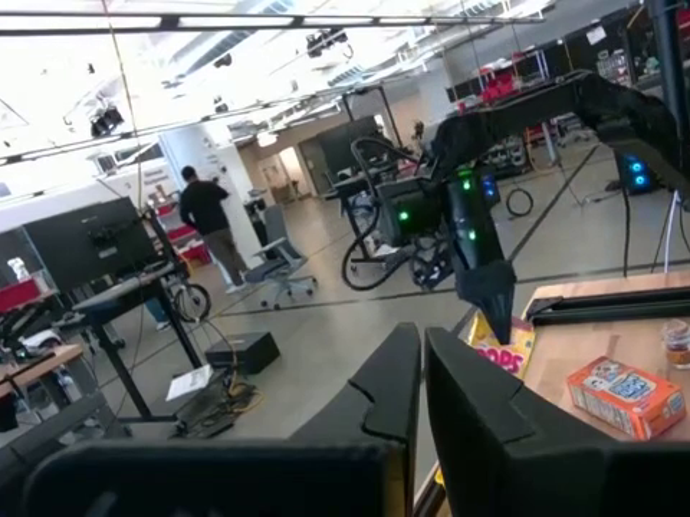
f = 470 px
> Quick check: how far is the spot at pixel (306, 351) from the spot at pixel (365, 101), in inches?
approx. 118.9 inches
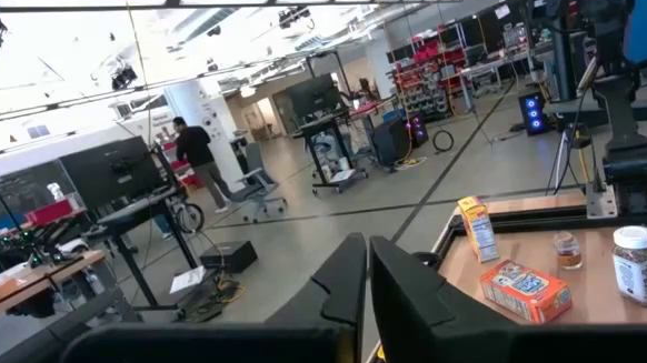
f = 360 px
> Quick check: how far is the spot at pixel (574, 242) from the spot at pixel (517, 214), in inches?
approx. 6.6 inches
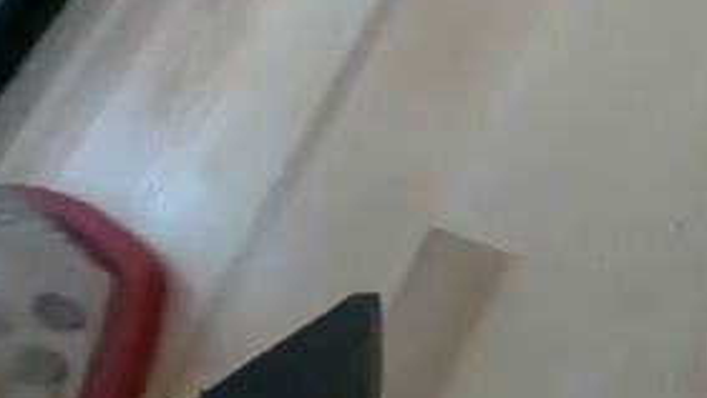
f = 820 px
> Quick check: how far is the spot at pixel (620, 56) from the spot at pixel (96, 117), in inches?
approx. 6.6 inches
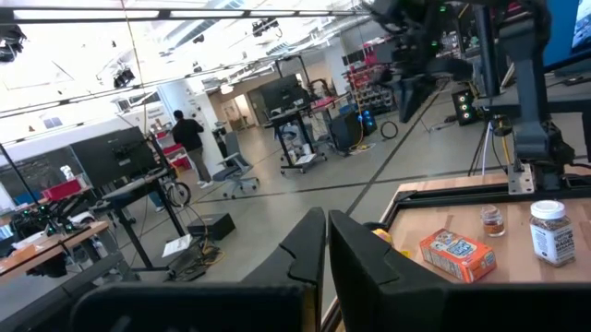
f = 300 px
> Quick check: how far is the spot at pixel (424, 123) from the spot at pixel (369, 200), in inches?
approx. 74.2 inches
